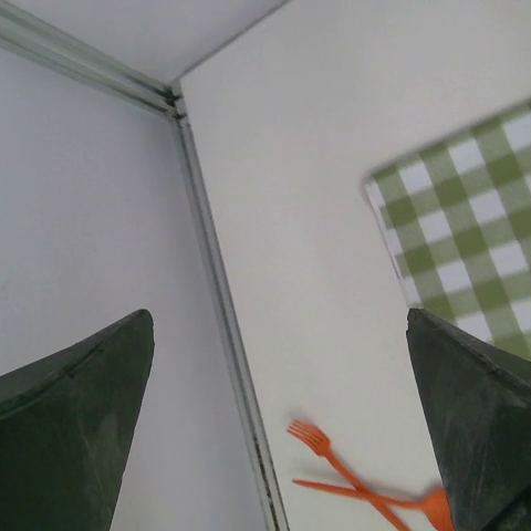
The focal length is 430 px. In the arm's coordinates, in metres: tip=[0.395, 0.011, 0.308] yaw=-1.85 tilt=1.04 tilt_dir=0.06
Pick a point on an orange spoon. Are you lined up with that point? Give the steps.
Orange spoon: at (435, 506)
Spot straight below the gripper: (439, 303)
Offset right in the picture ≈ -0.010 m
Offset up in the picture ≈ -0.187 m
Picture right, in the arm's axes = (cos(yaw), sin(yaw)) = (cos(-1.85), sin(-1.85)) = (-0.276, -0.961)
Picture up, in the arm's axes = (-sin(yaw), cos(yaw)) = (0.961, -0.276)
Move = offset right · picture right + offset up · picture up = -0.010 · (-0.276, -0.961) + (-0.187) · (0.961, -0.276) = (-0.177, 0.061) m
Goal = tip + move = (0.395, 0.011) + (-0.177, 0.061) = (0.218, 0.072) m
Length of the move = √((-0.177)² + 0.061²) = 0.187 m
Lined up (within 0.02 m)? 0.187 ≥ 0.02, so no
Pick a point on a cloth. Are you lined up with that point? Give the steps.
Cloth: at (507, 220)
Spot straight below the gripper: (439, 303)
Offset right in the picture ≈ 0.060 m
Offset up in the picture ≈ 0.072 m
Picture right, in the arm's axes = (cos(yaw), sin(yaw)) = (cos(-1.85), sin(-1.85)) = (-0.276, -0.961)
Picture up, in the arm's axes = (-sin(yaw), cos(yaw)) = (0.961, -0.276)
Move = offset right · picture right + offset up · picture up = 0.060 · (-0.276, -0.961) + 0.072 · (0.961, -0.276) = (0.053, -0.078) m
Goal = tip + move = (0.395, 0.011) + (0.053, -0.078) = (0.448, -0.067) m
Length of the move = √(0.053² + (-0.078)²) = 0.094 m
Lined up (within 0.02 m)? 0.094 ≥ 0.02, so no
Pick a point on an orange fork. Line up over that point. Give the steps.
Orange fork: at (308, 434)
Spot straight below the gripper: (439, 303)
Offset right in the picture ≈ -0.141 m
Offset up in the picture ≈ -0.140 m
Picture right, in the arm's axes = (cos(yaw), sin(yaw)) = (cos(-1.85), sin(-1.85)) = (-0.276, -0.961)
Picture up, in the arm's axes = (-sin(yaw), cos(yaw)) = (0.961, -0.276)
Move = offset right · picture right + offset up · picture up = -0.141 · (-0.276, -0.961) + (-0.140) · (0.961, -0.276) = (-0.096, 0.174) m
Goal = tip + move = (0.395, 0.011) + (-0.096, 0.174) = (0.299, 0.185) m
Length of the move = √((-0.096)² + 0.174²) = 0.199 m
Lined up already (within 0.02 m)? 0.199 ≥ 0.02, so no
